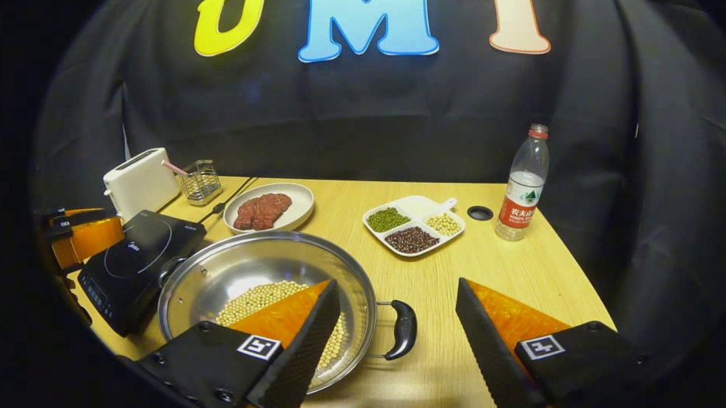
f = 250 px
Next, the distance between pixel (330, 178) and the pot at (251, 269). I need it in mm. 441 millimeters
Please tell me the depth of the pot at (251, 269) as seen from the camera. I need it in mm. 346 millimeters
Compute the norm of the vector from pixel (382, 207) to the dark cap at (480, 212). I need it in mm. 213 millimeters
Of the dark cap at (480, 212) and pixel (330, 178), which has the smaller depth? the dark cap at (480, 212)
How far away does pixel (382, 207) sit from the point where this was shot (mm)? 521 millimeters
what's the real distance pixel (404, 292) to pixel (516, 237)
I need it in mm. 239 millimeters
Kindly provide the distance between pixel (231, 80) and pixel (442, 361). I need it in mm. 889 millimeters
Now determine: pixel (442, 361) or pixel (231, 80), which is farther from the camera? pixel (231, 80)
